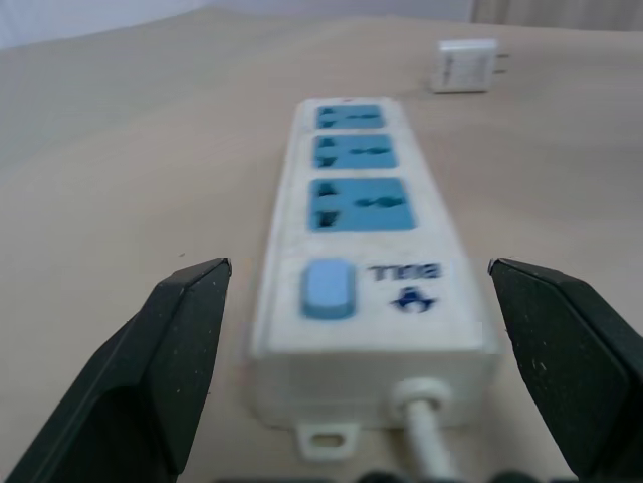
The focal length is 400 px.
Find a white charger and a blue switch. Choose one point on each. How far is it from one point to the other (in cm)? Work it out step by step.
White charger: at (462, 64), depth ≈ 29.6 cm
Blue switch: at (329, 290), depth ≈ 9.4 cm
Difference in the image plane ≈ 17.9 cm
Depth difference = 29.6 - 9.4 = 20.2 cm
Total distance = √(difference in the image plane² + depth difference²) = √(17.9² + 20.2²) = 27.0 cm
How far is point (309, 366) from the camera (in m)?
0.09
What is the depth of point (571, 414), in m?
0.07
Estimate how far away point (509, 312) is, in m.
0.09
